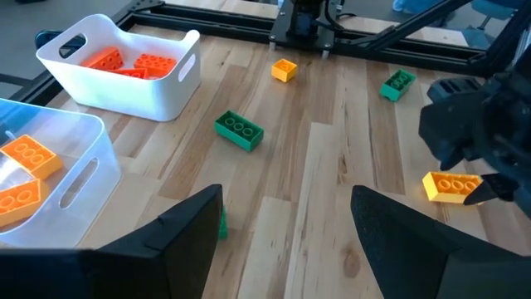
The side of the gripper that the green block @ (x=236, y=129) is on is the left.
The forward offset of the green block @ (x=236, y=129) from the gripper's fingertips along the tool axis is 0.260m.
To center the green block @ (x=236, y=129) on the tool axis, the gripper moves 0.053m left and 0.041m down.
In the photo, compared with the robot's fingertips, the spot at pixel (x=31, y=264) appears lower.
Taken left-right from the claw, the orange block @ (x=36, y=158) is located 0.293m left.
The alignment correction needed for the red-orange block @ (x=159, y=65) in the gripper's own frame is 0.193m left and 0.039m up.
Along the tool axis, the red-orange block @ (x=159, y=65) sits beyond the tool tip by 0.376m.
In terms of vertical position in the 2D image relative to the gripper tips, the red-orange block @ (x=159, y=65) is further up.
